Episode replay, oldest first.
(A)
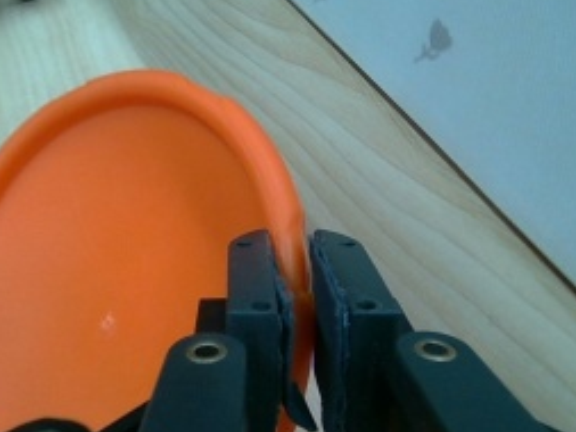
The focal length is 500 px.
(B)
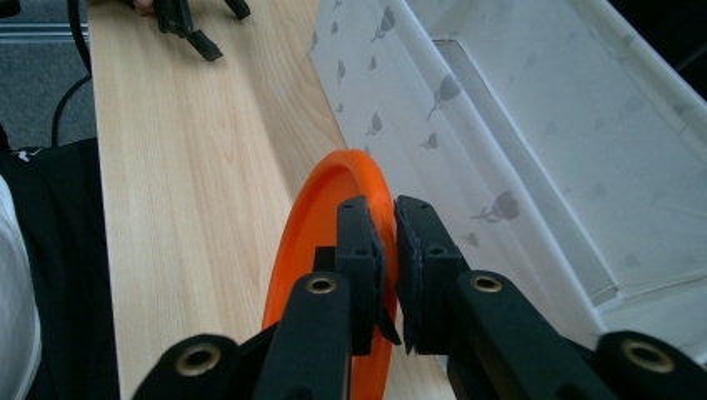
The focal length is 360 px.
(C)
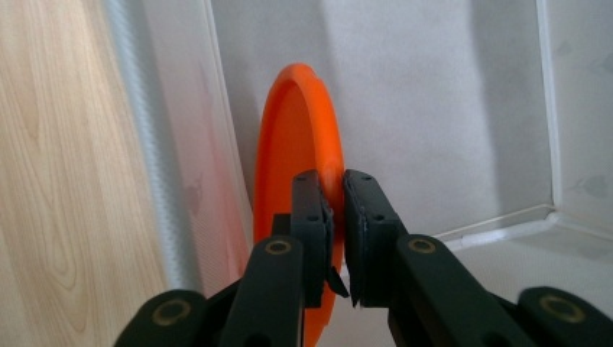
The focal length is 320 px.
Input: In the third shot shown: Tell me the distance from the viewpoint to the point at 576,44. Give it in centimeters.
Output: 23.8 cm
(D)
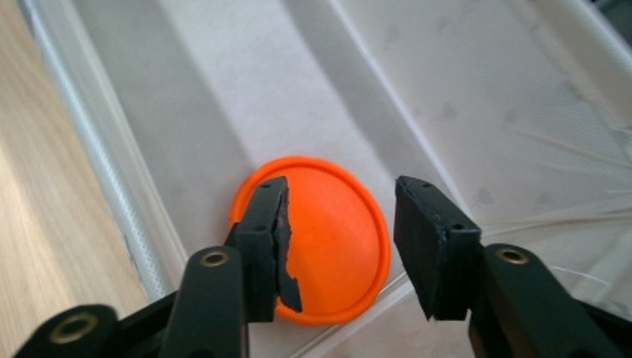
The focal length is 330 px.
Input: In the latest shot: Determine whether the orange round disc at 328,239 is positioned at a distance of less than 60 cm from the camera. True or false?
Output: True
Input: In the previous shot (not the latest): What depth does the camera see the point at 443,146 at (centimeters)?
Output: 26.0 cm
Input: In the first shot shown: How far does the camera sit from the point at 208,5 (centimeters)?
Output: 28.3 cm
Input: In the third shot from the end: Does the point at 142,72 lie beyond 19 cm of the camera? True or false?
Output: True
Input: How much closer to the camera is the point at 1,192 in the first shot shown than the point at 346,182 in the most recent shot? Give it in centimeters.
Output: 11.7 cm
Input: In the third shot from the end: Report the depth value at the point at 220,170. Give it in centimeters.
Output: 39.3 cm
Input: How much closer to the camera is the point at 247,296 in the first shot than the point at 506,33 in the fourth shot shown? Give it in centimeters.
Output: 16.0 cm
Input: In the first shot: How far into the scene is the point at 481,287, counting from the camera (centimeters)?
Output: 18.3 cm
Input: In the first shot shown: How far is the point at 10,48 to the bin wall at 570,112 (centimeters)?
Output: 26.9 cm
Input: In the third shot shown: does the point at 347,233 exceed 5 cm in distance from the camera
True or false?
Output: True
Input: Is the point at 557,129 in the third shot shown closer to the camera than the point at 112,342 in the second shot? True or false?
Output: True
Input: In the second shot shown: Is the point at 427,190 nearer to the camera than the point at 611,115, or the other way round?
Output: The point at 427,190
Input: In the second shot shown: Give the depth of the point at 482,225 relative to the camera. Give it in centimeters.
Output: 25.2 cm
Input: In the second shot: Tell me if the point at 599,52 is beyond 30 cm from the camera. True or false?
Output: True
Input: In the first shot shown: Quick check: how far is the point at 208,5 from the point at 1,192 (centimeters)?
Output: 16.3 cm
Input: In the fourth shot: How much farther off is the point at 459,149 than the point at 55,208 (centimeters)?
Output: 6.3 cm
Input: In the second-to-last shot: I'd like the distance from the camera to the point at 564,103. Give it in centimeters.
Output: 25.4 cm
